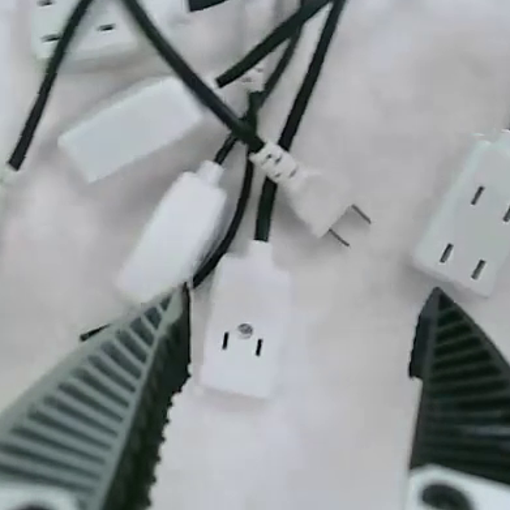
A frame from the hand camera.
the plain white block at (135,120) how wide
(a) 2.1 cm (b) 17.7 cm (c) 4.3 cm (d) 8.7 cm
(a)
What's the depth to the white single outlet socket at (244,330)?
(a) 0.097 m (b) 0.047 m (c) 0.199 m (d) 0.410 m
(c)
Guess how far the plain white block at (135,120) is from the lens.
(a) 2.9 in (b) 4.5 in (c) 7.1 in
(c)
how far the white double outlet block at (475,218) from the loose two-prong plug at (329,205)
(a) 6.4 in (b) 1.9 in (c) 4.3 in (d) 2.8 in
(b)
